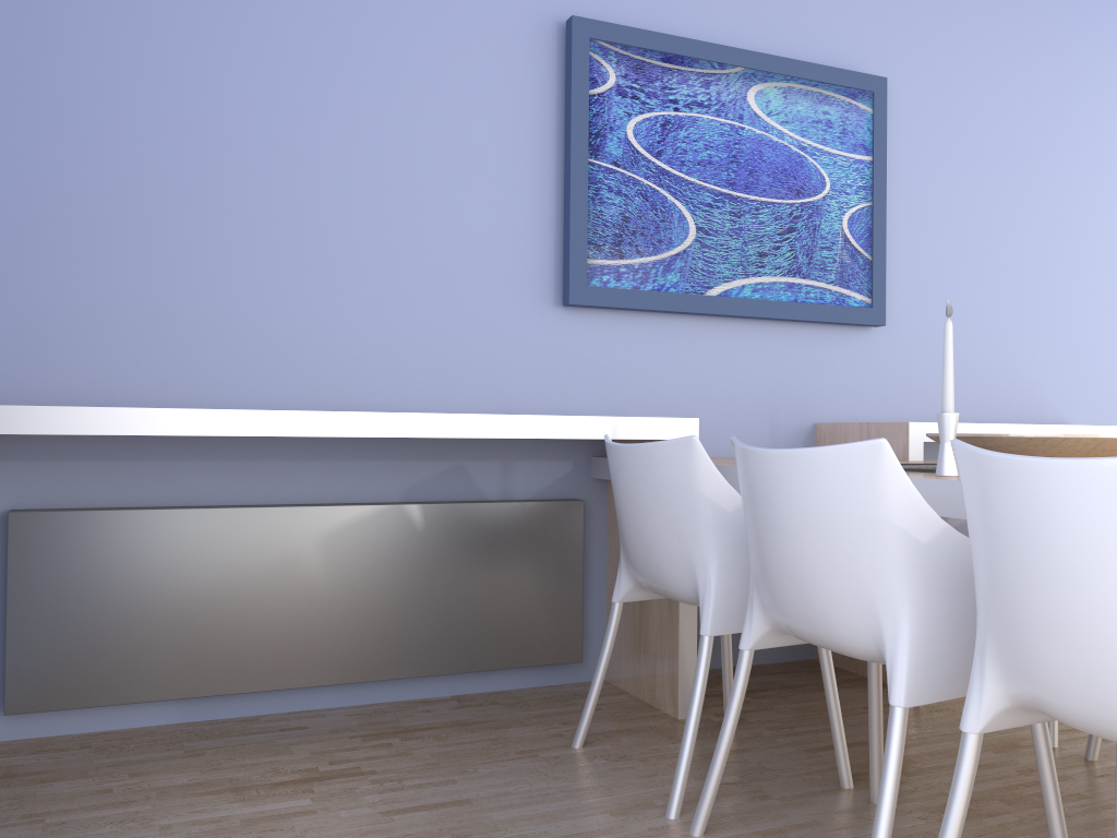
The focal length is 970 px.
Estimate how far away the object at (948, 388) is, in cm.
190.3
